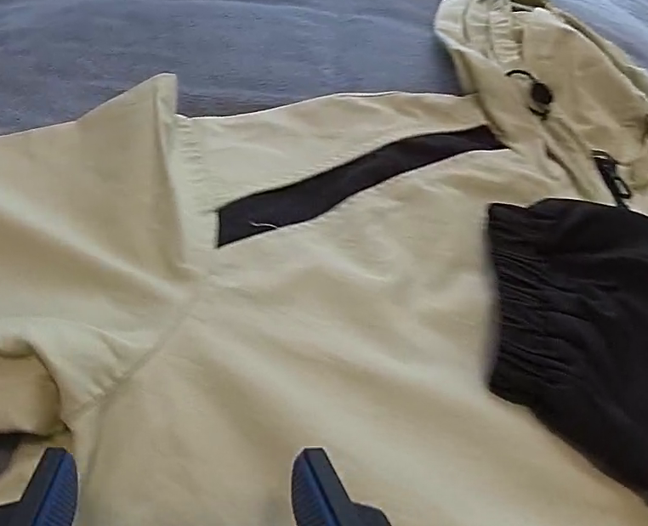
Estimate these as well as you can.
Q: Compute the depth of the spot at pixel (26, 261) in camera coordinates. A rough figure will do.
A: 0.20 m
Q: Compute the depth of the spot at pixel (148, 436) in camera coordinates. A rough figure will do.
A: 0.15 m
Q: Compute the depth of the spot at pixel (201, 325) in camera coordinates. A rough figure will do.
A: 0.19 m
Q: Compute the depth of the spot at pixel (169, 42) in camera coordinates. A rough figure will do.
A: 0.37 m
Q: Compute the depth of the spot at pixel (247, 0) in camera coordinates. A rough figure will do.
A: 0.43 m
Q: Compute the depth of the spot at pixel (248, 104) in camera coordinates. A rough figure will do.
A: 0.32 m
